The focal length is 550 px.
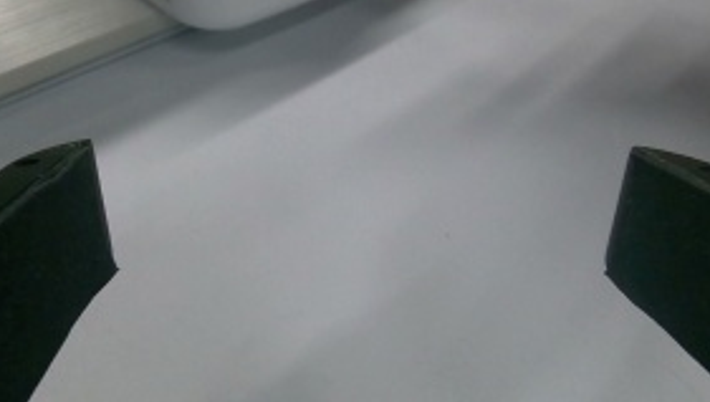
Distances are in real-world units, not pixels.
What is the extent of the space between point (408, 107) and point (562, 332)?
0.352 ft

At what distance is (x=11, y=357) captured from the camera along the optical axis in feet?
0.22

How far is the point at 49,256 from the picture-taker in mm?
74

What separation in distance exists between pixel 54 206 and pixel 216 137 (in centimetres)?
13.5

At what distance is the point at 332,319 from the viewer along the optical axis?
16.5cm

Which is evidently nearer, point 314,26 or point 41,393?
point 41,393

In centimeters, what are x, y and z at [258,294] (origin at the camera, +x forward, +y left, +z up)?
(16.7, 2.9, -2.8)

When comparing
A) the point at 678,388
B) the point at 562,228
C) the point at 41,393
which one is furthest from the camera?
the point at 562,228

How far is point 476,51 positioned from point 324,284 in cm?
15.0

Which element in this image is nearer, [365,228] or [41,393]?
[41,393]

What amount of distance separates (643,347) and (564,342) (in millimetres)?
24

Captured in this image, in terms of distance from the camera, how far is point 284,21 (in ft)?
0.86

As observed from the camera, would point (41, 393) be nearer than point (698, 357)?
No

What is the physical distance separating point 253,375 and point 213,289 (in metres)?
0.03

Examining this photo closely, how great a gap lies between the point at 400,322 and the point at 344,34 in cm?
15.1

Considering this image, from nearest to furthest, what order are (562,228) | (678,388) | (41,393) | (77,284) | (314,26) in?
(77,284) → (41,393) → (678,388) → (562,228) → (314,26)

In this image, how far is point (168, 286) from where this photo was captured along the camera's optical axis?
0.541ft

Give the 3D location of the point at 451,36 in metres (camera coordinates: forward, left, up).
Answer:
(0.270, -0.047, 0.081)

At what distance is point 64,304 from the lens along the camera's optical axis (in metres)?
0.08

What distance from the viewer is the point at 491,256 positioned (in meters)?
0.19

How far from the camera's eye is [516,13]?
0.29 meters

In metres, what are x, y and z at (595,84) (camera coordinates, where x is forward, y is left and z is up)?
(0.257, -0.110, 0.054)

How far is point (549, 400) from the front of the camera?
15.7 cm
